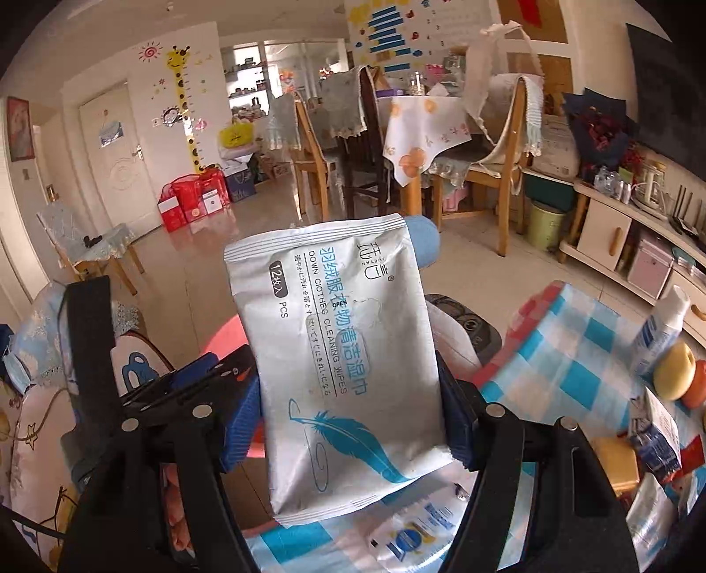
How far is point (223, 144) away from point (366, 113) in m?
2.19

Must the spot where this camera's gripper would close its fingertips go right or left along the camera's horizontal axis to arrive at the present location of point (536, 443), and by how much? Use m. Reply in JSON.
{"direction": "right", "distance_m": 0.056}

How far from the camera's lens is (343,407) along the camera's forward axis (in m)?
0.09

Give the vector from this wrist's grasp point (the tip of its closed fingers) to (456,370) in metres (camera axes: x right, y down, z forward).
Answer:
(0.130, 0.064, 0.169)

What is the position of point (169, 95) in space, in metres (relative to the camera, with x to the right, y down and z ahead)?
(-1.952, -2.097, 1.880)

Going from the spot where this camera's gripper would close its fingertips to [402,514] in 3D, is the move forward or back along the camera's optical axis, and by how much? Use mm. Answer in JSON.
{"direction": "forward", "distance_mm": 40}

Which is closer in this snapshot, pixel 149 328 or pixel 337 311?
pixel 337 311

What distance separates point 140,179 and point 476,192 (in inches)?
129.83

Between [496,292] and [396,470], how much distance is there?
1143 millimetres

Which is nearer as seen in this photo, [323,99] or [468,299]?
[468,299]

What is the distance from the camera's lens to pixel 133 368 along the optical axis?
1.477ft

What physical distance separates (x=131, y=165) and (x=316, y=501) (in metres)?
3.40

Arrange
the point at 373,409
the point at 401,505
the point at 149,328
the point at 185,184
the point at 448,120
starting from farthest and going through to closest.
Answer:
the point at 185,184 → the point at 149,328 → the point at 448,120 → the point at 401,505 → the point at 373,409

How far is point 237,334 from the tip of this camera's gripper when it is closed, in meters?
0.25

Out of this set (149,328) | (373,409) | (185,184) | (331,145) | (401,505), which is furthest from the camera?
(185,184)

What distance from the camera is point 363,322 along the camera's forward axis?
0.326 feet

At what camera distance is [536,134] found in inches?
34.64

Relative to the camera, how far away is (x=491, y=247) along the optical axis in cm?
131.2

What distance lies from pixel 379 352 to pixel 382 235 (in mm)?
47

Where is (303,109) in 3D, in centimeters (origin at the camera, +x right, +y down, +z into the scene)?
(-26.0, -101.7, 128.8)

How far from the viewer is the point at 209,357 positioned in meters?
0.22

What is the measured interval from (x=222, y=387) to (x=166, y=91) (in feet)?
11.13

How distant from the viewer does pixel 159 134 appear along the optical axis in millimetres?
2048

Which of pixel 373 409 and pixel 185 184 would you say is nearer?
pixel 373 409

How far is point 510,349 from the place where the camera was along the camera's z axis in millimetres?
293

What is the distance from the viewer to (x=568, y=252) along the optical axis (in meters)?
1.03

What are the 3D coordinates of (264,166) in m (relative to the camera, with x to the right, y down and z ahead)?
(-1.034, -1.496, 2.981)
